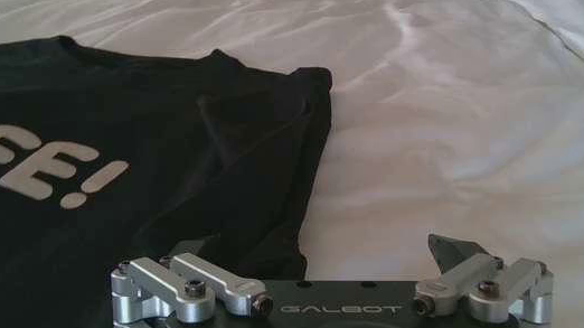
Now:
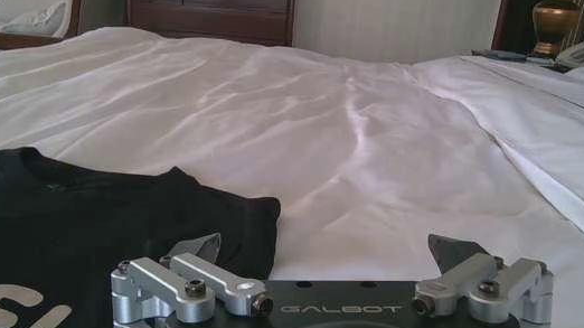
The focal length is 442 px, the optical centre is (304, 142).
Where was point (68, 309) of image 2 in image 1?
[125, 164]
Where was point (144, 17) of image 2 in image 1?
out of view
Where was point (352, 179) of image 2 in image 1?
[402, 63]
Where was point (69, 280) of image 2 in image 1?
[123, 140]
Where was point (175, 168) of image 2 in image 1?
[216, 51]
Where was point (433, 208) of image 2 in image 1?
[493, 84]
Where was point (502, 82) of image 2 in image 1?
out of view
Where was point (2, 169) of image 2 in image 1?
[42, 53]
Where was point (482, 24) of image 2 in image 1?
out of view
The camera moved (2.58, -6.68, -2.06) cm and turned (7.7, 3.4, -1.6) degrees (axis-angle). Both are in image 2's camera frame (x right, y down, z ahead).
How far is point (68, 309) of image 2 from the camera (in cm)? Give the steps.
Same point in image 1: (125, 164)
Lens distortion: small
With the camera's turn undone = (125, 164) rotated by (-7.7, -3.4, 1.6) degrees = (89, 220)
Disparity in y = 220 - 309 = -89 px
Pixels from centre = 220 - 142 = 78 px
Depth = (focal length × move down - pixels from centre × move ahead) / disparity = (442 × (-6.68) - 78 × (-2.06)) / (-89) = (-2952.56 - (-160.68)) / (-89) = -2791.88 / (-89) = 31.4 cm
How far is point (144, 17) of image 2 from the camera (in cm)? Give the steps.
Same point in image 1: out of view, so can't triangulate
Depth by eye ≈ 300.2 cm
